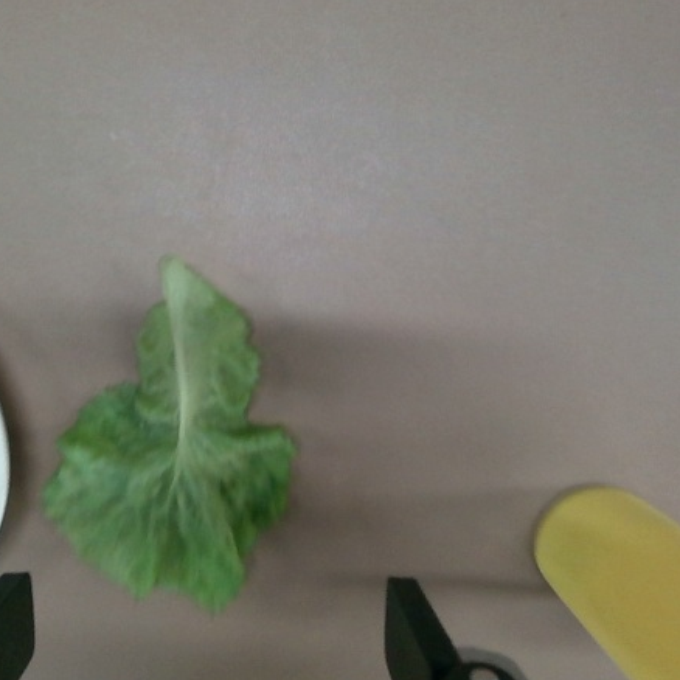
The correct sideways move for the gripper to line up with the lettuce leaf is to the left.
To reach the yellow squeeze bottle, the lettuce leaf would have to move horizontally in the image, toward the right.
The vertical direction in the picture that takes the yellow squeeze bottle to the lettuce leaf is up.
